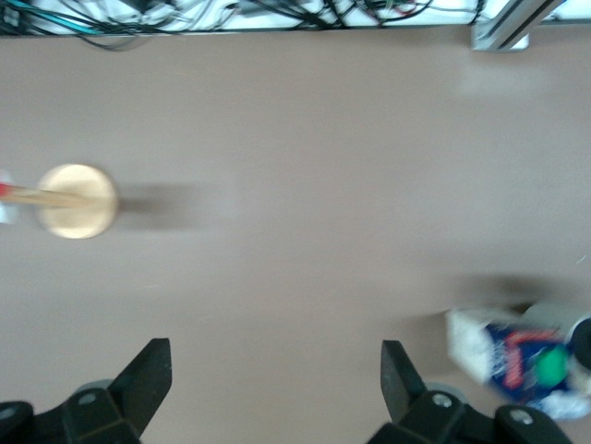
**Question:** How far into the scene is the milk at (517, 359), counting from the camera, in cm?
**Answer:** 39.7 cm

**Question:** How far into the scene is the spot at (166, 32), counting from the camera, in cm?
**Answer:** 59.0 cm

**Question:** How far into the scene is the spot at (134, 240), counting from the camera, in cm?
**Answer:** 59.5 cm

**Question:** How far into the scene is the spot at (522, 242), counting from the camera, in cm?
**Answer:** 56.0 cm

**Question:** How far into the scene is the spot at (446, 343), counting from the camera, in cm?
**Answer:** 56.7 cm

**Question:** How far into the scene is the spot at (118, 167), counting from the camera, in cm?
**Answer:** 59.6 cm

